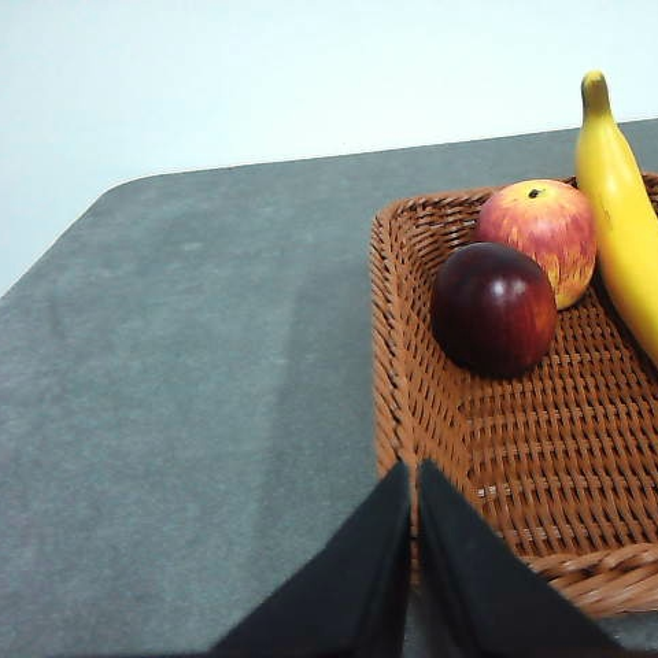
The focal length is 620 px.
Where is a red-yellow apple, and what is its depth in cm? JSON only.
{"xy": [540, 233], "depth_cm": 32.9}
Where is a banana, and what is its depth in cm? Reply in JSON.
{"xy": [643, 259], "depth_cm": 32.2}
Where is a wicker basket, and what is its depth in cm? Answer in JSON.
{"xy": [612, 454], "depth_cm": 27.2}
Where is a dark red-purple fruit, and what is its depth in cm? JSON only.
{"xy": [494, 310], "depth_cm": 29.3}
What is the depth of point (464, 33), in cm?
64.6
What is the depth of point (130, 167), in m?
0.68
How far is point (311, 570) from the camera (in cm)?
8.3
